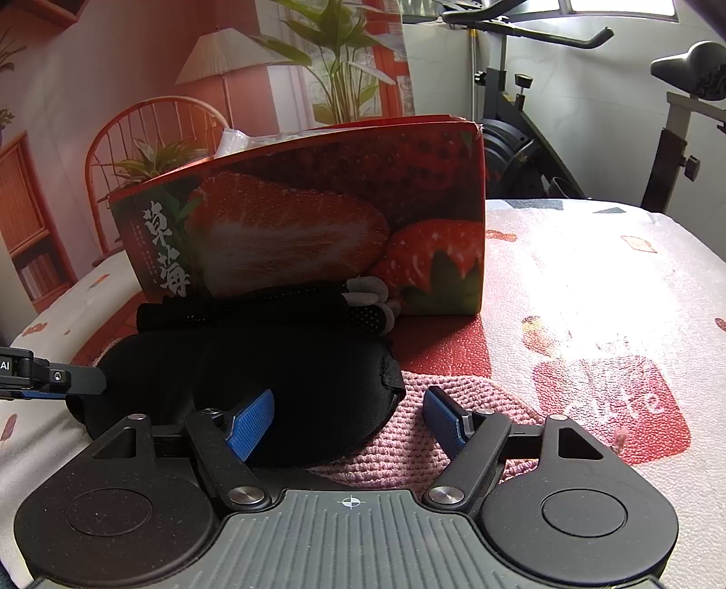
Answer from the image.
Q1. Is the point at (215, 69) set back farther from the camera than the point at (355, 400)? Return JSON.
A1. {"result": true}

Q2. From this vantage point, how far off is the point at (374, 87) in centimetres? Return JSON.
A2. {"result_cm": 74.8}

Q3. What's the z-distance of the point at (462, 53) from the camera in centimetres? Return JSON.
A3. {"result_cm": 102.2}

